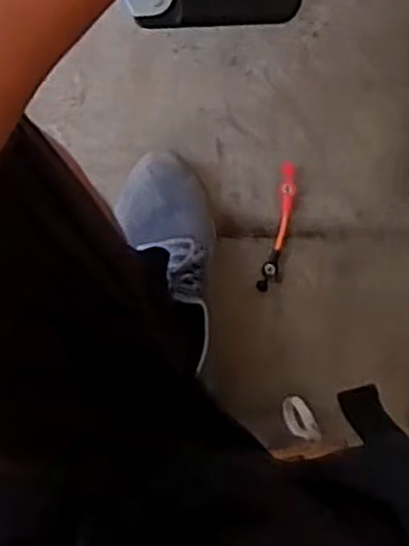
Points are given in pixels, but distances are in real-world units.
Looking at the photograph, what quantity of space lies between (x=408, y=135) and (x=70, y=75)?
390mm

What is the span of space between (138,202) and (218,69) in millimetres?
187

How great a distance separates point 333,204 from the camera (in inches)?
30.96

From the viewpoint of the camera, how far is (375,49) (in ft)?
2.595

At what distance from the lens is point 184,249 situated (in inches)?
27.93

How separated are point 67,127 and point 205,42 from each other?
183 mm

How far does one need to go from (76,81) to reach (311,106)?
270mm

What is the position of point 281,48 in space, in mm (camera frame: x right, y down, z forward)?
(86, -254, 797)

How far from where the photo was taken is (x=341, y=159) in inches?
31.00

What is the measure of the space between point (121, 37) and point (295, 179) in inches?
10.05

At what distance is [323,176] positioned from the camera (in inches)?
30.97

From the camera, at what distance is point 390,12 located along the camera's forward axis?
2.586 feet

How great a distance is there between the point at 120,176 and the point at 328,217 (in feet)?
0.759

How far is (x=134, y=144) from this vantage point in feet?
2.621

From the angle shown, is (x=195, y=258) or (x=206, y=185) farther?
(x=206, y=185)

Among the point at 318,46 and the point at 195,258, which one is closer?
the point at 195,258

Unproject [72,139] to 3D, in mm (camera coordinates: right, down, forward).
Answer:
(-147, -150, 812)

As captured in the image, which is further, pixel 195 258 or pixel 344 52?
pixel 344 52

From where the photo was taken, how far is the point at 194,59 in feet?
2.635

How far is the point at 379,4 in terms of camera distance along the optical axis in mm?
785

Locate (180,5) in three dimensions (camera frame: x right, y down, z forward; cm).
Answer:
(-1.9, -20.5, 54.2)
